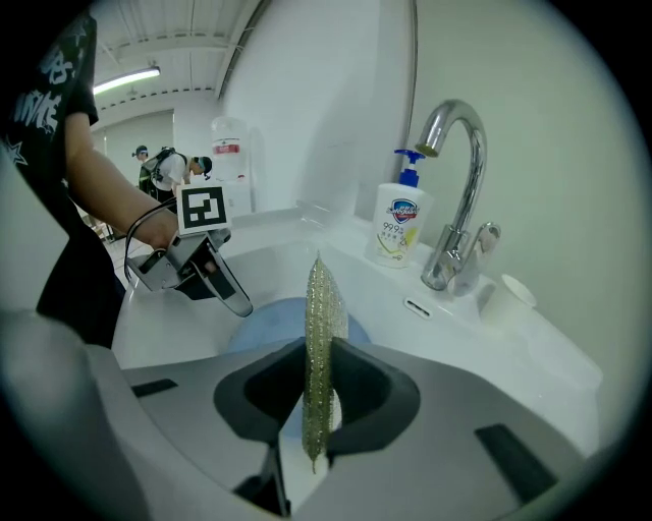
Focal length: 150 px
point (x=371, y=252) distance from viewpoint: 0.283 m
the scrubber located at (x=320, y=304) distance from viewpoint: 0.102 m
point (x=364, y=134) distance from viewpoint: 0.309 m
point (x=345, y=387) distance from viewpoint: 0.081 m
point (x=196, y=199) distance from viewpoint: 0.145 m
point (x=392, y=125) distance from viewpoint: 0.323 m
